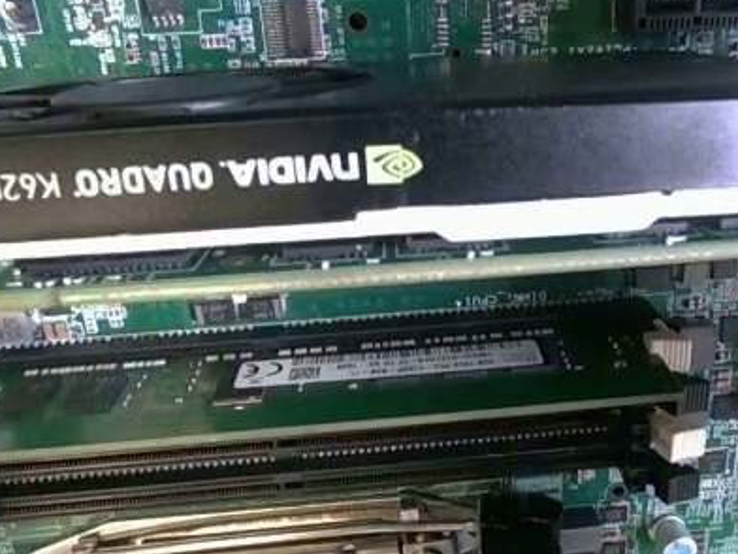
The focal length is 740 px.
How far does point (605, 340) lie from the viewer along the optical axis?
0.131 meters

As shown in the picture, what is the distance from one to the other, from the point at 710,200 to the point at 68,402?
0.358 ft

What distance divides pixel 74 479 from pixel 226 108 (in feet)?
0.387

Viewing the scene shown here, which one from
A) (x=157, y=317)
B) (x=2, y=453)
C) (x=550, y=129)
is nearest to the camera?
(x=550, y=129)

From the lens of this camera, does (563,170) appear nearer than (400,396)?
Yes

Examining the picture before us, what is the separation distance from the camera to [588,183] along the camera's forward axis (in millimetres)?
64

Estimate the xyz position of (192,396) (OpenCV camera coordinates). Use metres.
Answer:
(-0.029, 0.020, 0.129)

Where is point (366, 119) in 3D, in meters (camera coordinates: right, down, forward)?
(0.000, -0.013, 0.063)

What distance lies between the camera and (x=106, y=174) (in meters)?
0.065

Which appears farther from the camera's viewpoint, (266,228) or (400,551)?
(400,551)

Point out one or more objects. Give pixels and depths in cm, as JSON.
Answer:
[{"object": "motherboard", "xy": [477, 6], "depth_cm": 12.5}]

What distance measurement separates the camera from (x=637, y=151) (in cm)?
6.3

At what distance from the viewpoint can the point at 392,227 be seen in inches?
2.58

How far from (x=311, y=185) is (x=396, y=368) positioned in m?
0.070

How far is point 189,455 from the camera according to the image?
0.153 meters

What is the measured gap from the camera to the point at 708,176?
0.063 metres

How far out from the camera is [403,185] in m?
0.064
